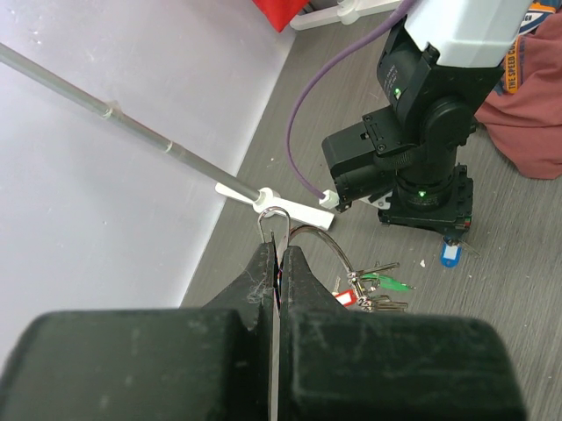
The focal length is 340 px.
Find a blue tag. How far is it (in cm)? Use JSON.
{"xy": [451, 252], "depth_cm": 45.9}
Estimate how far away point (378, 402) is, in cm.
3.0
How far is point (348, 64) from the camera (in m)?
0.725
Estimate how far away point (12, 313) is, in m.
0.628
